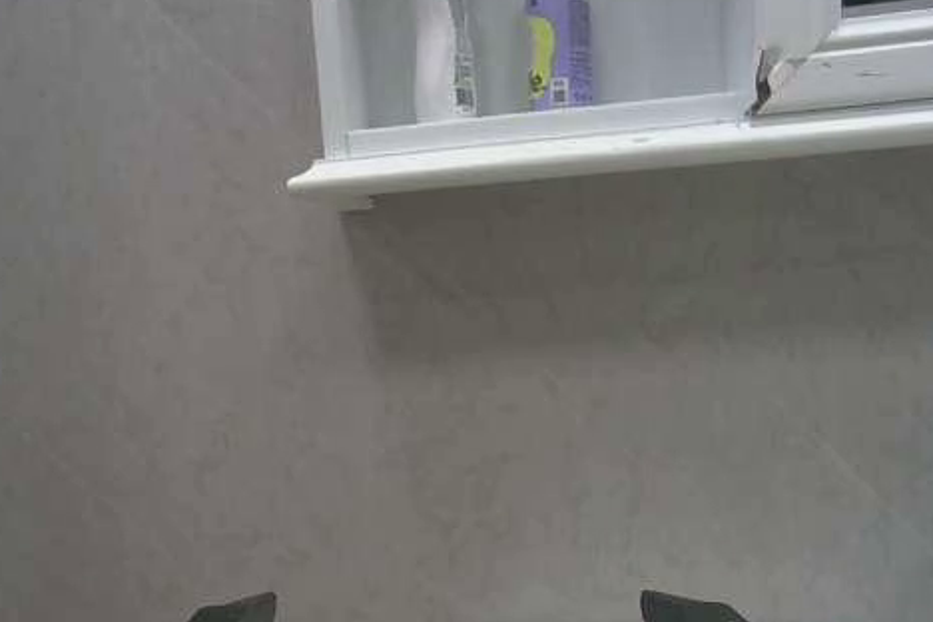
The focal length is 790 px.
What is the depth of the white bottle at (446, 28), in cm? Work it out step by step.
True size: about 3.4 cm
Endpoints: (415, 30), (467, 27)
Size in the image = sqrt((467 - 415)^2 + (30 - 27)^2) = 52 px
Distance = focal length * true size / size in the image = 790 * 3.4 / 52 = 51.7 cm
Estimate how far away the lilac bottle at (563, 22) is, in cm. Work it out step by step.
True size: about 3.9 cm
Endpoints: (529, 24), (589, 22)
Size in the image = sqrt((589 - 529)^2 + (24 - 22)^2) = 60 px
Distance = focal length * true size / size in the image = 790 * 3.9 / 60 = 51.4 cm
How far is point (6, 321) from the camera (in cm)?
66.1
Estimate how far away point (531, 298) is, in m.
0.599
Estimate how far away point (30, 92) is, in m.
0.623
